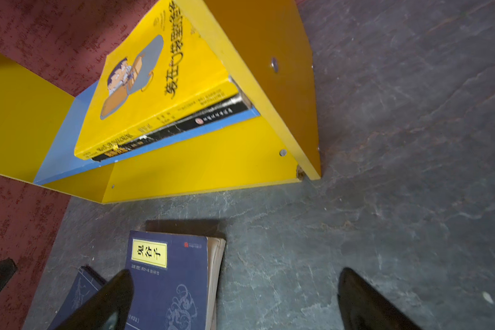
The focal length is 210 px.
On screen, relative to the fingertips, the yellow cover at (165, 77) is higher.
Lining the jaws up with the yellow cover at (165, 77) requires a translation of 52 millimetres to the left and 68 millimetres up.
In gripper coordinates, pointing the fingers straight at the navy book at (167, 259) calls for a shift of 87 millimetres to the left and 158 millimetres down.
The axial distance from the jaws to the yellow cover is 123 millimetres.
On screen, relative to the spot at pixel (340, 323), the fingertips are higher.
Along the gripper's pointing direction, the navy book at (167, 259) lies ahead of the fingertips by 145 millimetres.
